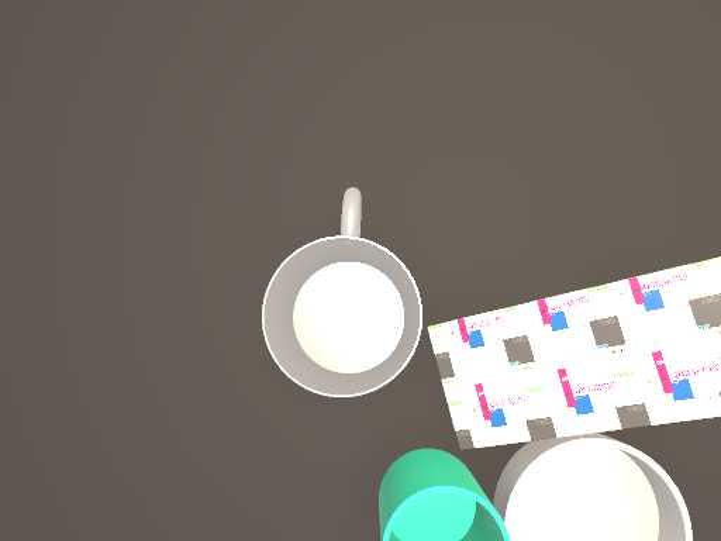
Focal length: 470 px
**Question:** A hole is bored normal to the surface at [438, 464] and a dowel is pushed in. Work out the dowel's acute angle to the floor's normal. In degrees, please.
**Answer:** 90 degrees

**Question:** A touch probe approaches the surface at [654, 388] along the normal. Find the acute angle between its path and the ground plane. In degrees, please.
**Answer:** 67 degrees

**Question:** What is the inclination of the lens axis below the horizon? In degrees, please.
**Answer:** 84 degrees

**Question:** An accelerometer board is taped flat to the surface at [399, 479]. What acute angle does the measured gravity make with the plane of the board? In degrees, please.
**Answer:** 0 degrees

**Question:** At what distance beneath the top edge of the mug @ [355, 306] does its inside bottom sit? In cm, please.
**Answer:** 8.3 cm

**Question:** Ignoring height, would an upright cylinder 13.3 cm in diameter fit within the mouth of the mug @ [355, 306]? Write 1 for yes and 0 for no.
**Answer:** 0

